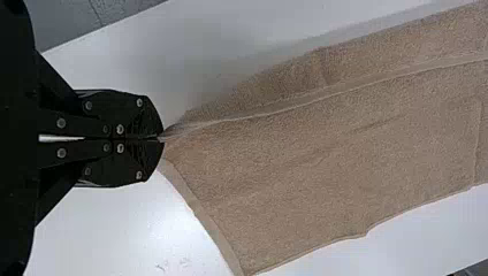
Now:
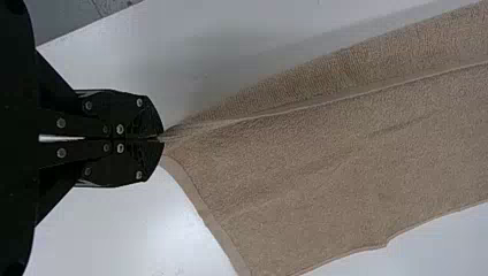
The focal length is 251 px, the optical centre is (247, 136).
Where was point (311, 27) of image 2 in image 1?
[311, 31]
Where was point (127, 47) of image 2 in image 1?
[140, 48]
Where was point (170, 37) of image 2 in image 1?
[182, 39]
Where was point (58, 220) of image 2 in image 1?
[69, 211]
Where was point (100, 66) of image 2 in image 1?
[115, 65]
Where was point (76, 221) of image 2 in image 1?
[86, 212]
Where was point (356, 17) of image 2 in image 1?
[352, 23]
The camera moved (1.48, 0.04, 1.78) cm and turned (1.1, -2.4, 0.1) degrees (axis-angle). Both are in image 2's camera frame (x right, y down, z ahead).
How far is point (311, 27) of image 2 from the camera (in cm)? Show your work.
In image 1: (311, 31)
Lens distortion: small
Without the rotation = (311, 31) rotated by (-1.1, 2.4, -0.1) degrees = (322, 35)
Shift in x = 322 − 311 = 11 px
Pixels from centre = 322 − 247 = 75 px
Depth = (focal length × move right − pixels from centre × move ahead) ÷ shift = (251 × 1.48 − 75 × 1.78) ÷ 11 = (371.48 − 133.5) ÷ 11 = 237.98 ÷ 11 = 21.6 cm
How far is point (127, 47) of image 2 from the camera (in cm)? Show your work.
In image 1: (140, 48)
Lens distortion: small
Without the rotation = (140, 48) rotated by (-1.1, 2.4, -0.1) degrees = (153, 55)
Shift in x = 153 − 127 = 26 px
Pixels from centre = 153 − 247 = -94 px
Depth = (focal length × move right − pixels from centre × move ahead) ÷ shift = (251 × 1.48 − (-94) × 1.78) ÷ 26 = (371.48 − (-167.32)) ÷ 26 = 538.8 ÷ 26 = 20.7 cm
